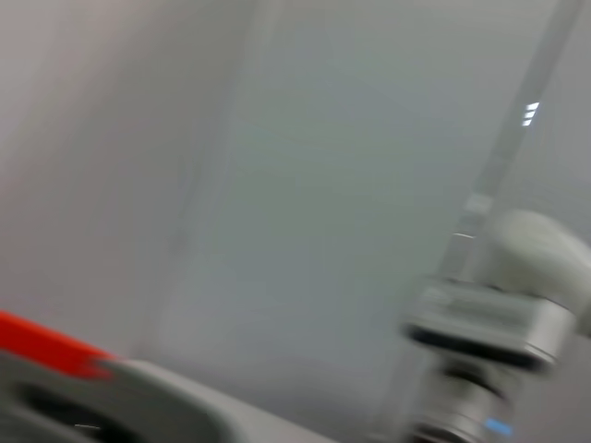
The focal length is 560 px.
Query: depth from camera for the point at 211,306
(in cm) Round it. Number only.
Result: 86
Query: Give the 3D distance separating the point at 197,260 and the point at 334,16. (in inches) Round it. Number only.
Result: 16
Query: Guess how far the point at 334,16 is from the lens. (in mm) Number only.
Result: 758
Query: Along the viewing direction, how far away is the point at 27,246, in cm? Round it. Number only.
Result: 50
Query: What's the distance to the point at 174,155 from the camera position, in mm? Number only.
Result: 675
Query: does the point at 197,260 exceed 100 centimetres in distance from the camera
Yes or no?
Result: no
